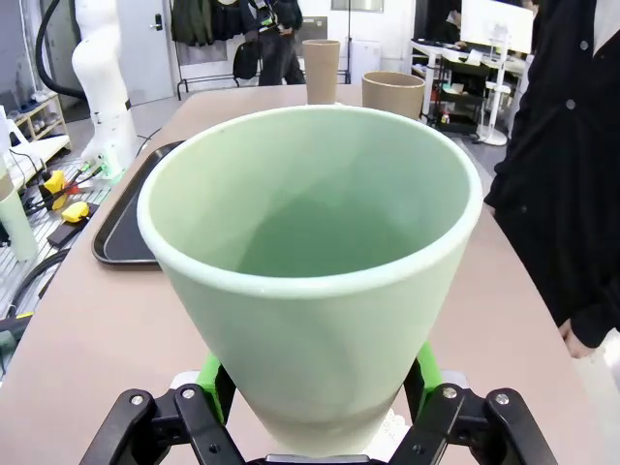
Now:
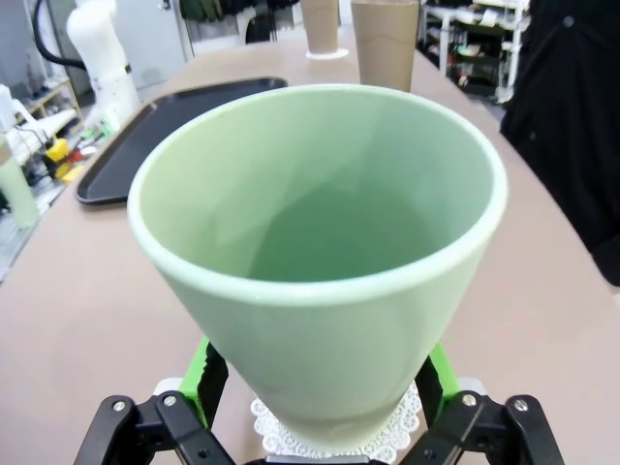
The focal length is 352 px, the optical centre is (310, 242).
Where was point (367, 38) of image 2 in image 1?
hidden
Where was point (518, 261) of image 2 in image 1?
[497, 337]
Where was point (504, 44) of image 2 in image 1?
[488, 82]
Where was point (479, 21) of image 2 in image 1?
[464, 60]
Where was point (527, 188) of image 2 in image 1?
[508, 266]
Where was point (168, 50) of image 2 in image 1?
[156, 72]
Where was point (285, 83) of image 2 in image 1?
hidden
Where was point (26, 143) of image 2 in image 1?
[20, 168]
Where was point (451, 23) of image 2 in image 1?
[437, 61]
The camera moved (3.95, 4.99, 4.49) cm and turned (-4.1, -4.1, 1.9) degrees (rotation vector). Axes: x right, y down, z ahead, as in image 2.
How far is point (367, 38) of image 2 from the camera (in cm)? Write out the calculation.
In image 1: hidden, so can't triangulate
Depth: about 37.3 cm
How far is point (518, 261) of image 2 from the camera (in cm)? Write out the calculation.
In image 1: (497, 337)
Lens distortion: too large to triangulate
Depth: about 24.5 cm
